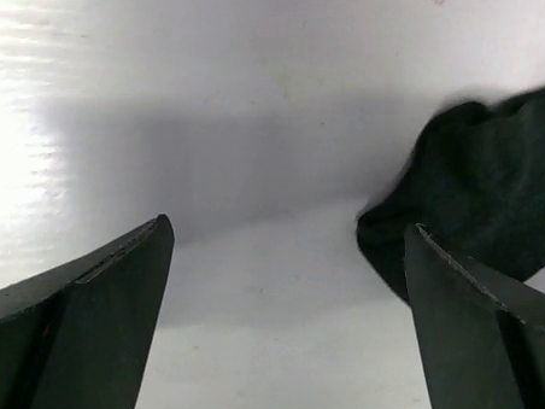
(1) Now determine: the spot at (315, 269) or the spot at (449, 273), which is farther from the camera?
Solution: spot at (315, 269)
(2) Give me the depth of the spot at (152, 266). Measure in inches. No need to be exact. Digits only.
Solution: 5
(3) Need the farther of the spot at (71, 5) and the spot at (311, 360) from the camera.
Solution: spot at (311, 360)
